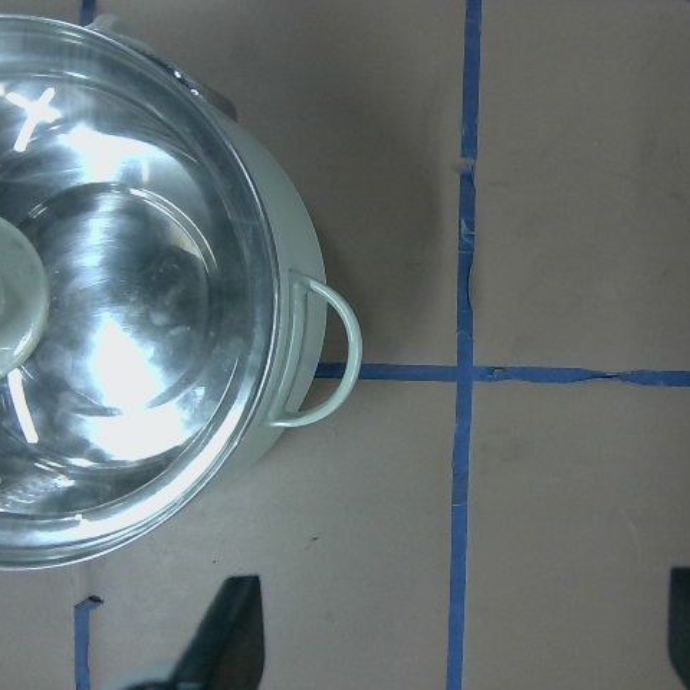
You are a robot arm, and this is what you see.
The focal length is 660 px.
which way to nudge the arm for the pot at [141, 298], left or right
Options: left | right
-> left
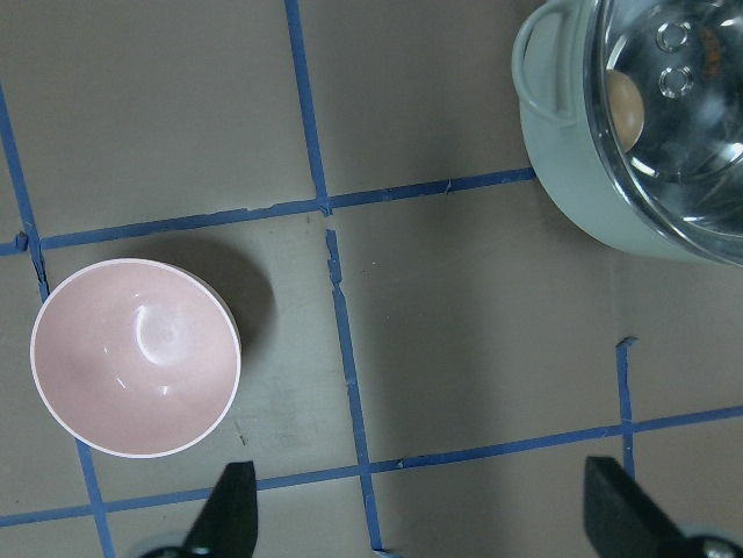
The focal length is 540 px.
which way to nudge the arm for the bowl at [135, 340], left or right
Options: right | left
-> left
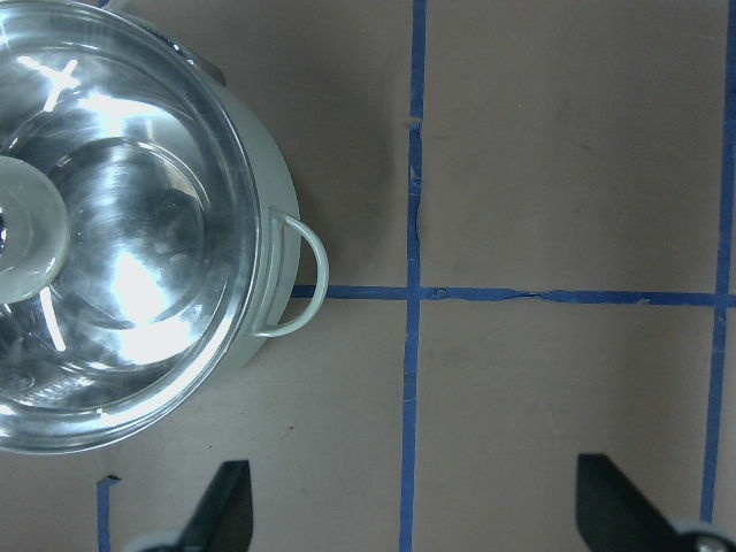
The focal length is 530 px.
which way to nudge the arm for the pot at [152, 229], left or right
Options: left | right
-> left
